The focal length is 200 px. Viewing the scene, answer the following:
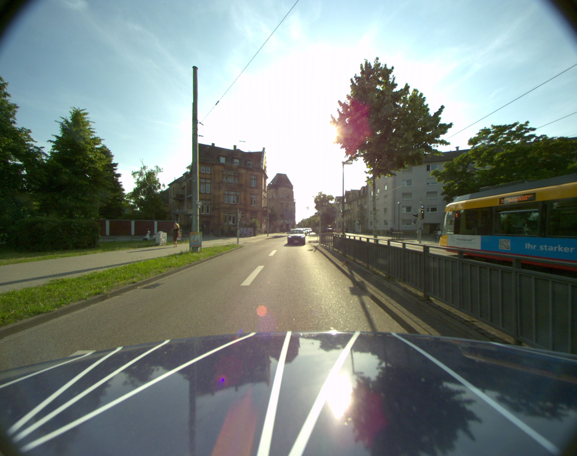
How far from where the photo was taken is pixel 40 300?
4460mm

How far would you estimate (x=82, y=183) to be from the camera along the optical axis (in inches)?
661

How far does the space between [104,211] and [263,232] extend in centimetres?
3762

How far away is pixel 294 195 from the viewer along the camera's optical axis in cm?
7458

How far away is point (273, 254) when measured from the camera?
1289 centimetres

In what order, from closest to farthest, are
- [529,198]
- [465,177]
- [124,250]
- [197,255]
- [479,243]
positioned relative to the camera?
[529,198], [479,243], [197,255], [124,250], [465,177]

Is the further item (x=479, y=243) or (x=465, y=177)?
(x=465, y=177)

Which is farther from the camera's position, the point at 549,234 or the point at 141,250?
the point at 141,250

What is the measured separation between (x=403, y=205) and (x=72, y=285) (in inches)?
1972

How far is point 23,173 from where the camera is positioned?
14674mm

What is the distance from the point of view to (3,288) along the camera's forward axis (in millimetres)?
5246

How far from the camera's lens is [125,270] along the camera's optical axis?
727 cm

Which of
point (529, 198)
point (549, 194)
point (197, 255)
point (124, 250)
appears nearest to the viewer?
point (549, 194)

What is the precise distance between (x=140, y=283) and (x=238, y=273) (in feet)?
10.1

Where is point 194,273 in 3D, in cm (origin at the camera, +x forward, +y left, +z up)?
(798, 375, -171)

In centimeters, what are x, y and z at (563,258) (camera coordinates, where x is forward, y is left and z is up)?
(631, -854, -88)

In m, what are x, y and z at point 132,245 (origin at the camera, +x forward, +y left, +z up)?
(16.43, 12.74, -1.25)

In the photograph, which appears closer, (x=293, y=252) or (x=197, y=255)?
(x=197, y=255)

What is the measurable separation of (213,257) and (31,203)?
50.4 ft

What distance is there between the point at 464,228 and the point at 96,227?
2170cm

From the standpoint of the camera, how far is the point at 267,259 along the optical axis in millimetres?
11062

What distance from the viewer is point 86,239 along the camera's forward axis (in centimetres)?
1264

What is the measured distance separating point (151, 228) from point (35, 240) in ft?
70.4
